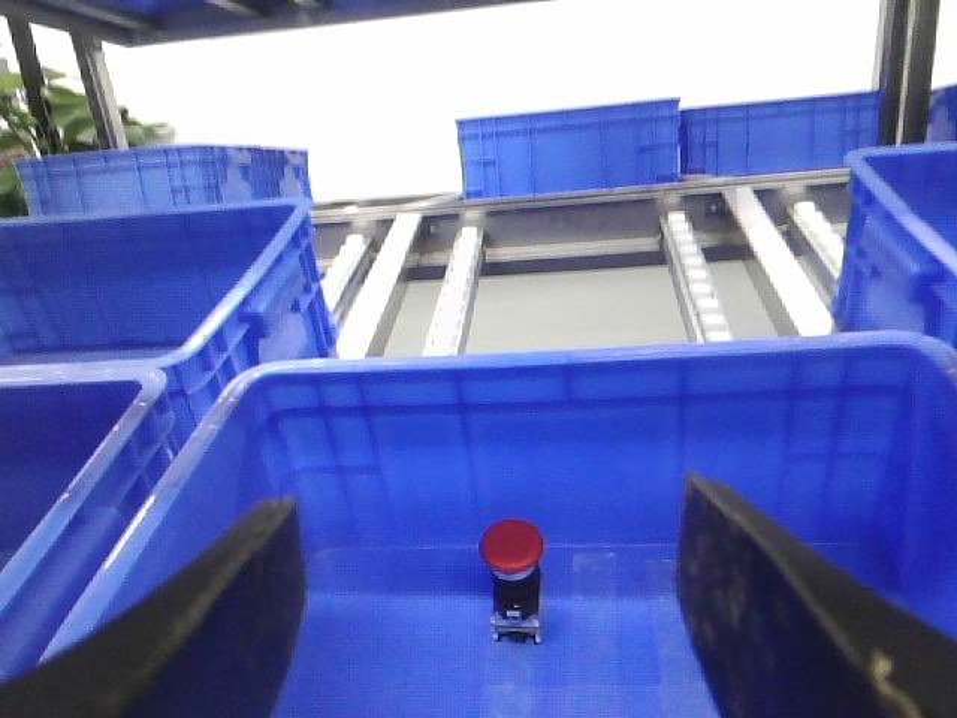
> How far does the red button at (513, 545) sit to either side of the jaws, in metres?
Right: 0.020 metres.
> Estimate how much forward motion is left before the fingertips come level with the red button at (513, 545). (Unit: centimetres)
~26.0 centimetres.
